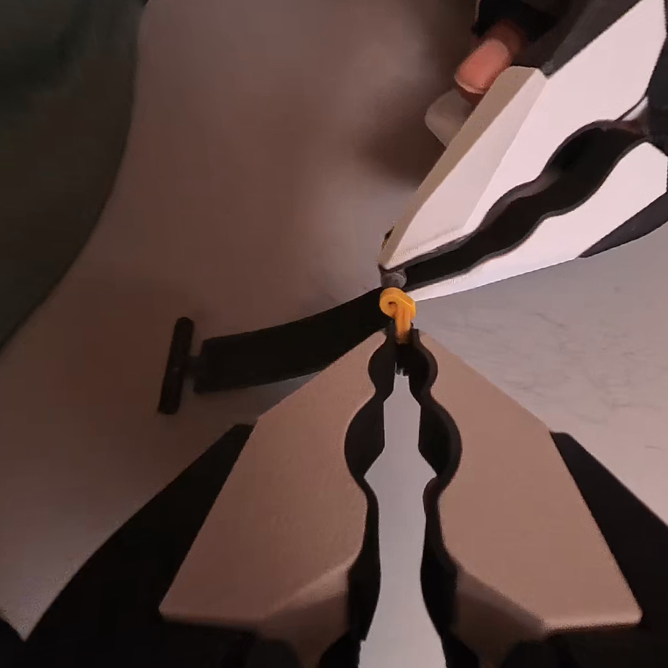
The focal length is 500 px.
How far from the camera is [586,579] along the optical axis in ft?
0.20

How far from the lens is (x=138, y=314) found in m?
0.23

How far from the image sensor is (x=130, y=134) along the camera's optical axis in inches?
9.89

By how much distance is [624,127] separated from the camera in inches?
6.61

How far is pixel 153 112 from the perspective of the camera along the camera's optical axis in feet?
0.83

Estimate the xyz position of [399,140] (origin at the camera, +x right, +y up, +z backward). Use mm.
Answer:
(32, 89, -240)

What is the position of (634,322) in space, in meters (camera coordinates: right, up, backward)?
(0.133, 0.005, -0.206)

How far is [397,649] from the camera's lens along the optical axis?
177 mm

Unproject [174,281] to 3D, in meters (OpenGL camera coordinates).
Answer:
(-0.065, 0.021, -0.228)

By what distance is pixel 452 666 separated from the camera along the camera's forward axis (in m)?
0.17

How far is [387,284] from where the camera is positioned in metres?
0.15

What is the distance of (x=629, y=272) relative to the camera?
0.21 metres

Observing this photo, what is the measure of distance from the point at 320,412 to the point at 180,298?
14.3cm
